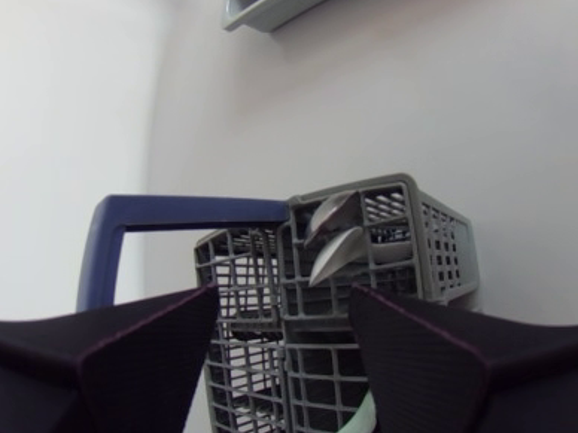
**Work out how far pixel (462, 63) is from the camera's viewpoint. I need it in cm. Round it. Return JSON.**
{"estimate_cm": 22}

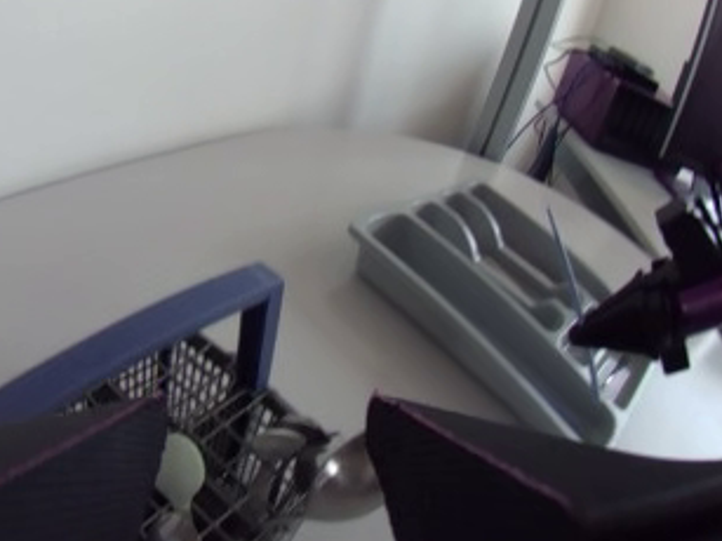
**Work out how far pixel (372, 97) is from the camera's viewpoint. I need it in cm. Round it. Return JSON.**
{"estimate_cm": 102}

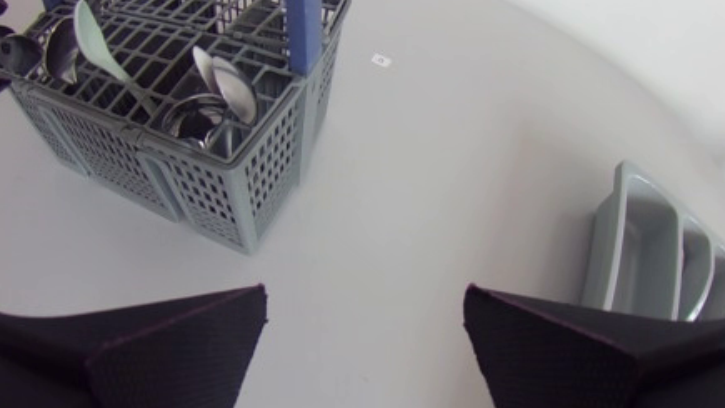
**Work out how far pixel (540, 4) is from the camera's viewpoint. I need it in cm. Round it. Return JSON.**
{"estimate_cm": 48}

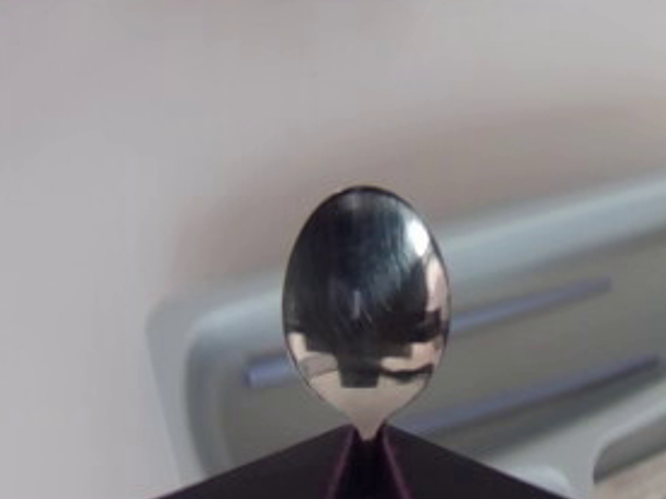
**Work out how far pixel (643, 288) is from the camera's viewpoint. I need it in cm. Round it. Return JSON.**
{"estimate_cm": 25}

